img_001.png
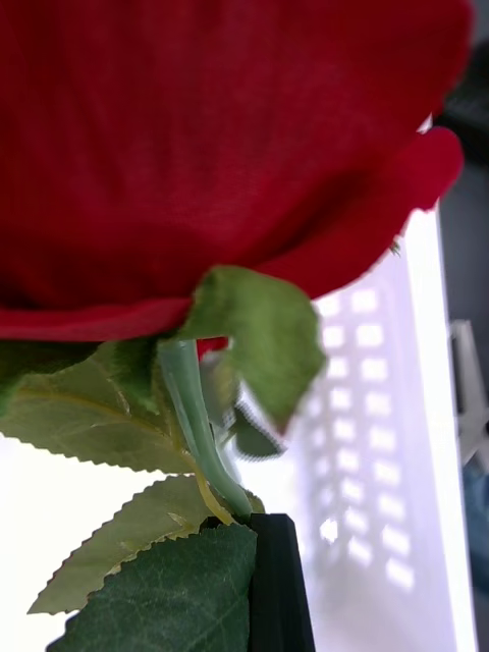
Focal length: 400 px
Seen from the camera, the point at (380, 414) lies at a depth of 28.6 cm.
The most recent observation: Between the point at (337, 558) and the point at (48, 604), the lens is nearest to the point at (48, 604).
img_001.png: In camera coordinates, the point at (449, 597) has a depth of 25.1 cm.
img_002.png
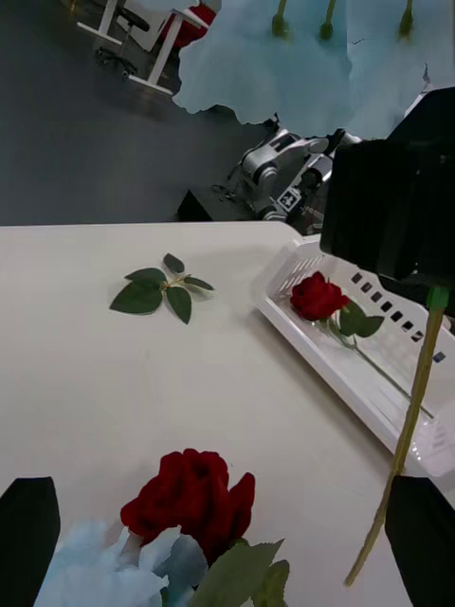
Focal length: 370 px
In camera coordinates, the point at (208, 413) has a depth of 38.7 cm.
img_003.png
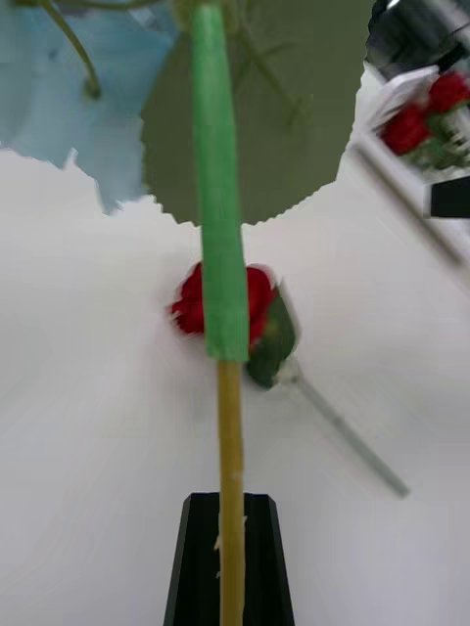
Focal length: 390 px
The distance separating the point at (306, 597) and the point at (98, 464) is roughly 19.7 cm.
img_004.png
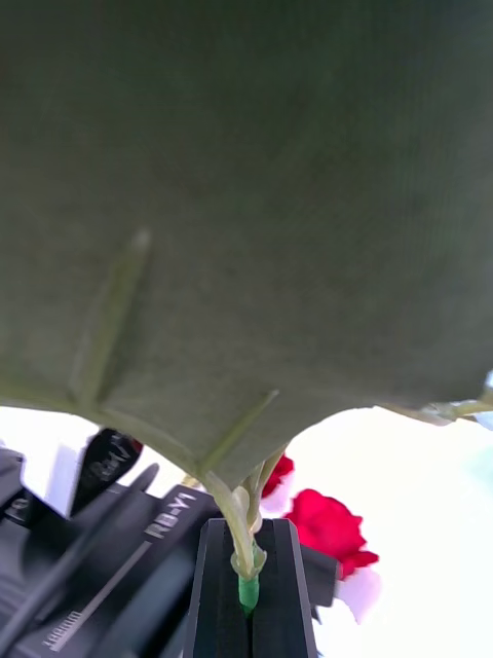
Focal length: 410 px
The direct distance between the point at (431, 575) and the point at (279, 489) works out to 16.1 cm.
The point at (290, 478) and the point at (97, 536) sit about 30.2 cm from each other.
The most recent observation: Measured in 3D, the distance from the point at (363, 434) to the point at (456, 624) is 17.8 cm.
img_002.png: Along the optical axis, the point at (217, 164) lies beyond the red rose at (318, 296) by 280.8 cm.
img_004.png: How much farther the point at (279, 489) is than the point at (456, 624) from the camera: 14.3 cm.
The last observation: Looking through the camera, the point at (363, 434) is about 43.3 cm away.
